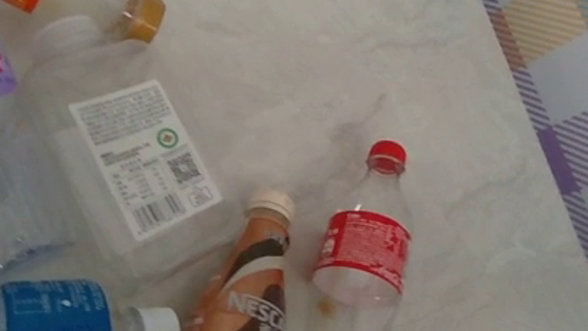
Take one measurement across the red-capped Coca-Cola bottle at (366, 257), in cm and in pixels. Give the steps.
Real size: about 5.7 cm
Edges: (321, 251), (405, 263)
Size in pixels = sqrt((405 - 321)^2 + (263 - 251)^2) = 85 px
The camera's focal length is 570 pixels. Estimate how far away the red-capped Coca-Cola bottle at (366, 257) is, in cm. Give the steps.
Depth = focal length * real size / size in pixels = 570 * 5.7 / 85 = 38.2 cm
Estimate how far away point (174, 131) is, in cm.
33.5
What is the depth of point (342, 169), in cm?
47.2
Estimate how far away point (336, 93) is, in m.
0.502
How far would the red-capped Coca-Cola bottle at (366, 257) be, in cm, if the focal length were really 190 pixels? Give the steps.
Depth = focal length * real size / size in pixels = 190 * 5.7 / 85 = 12.7 cm
